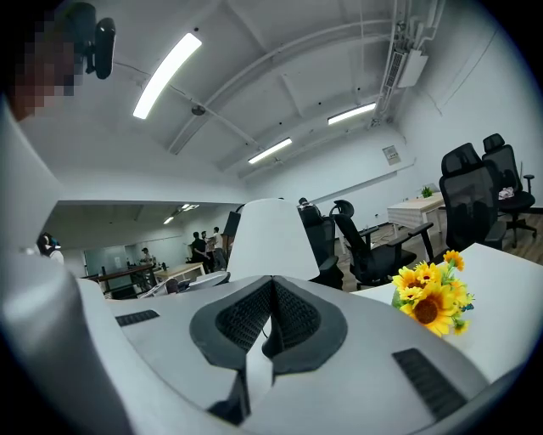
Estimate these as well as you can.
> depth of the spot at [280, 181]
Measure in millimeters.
It's 4360mm away.
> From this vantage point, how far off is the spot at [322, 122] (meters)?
Depth: 2.888m.
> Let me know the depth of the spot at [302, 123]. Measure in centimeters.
Depth: 280.2cm.
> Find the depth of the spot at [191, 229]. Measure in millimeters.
It's about 5158mm away.
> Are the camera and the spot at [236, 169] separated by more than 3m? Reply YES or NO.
YES.
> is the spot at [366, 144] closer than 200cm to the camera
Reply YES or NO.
NO.
